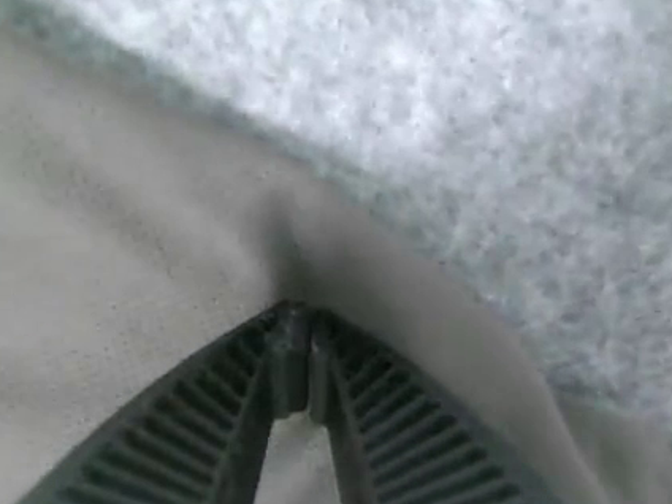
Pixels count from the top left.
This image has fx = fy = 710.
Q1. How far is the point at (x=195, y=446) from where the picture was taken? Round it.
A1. 10 centimetres.

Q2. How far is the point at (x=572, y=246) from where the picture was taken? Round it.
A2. 12 centimetres.

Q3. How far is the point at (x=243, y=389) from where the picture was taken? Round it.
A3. 11 centimetres.

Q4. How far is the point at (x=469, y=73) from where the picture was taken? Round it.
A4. 11 centimetres.

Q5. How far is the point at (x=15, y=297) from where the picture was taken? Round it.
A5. 12 centimetres.

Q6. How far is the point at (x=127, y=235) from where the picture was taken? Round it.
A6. 11 centimetres.

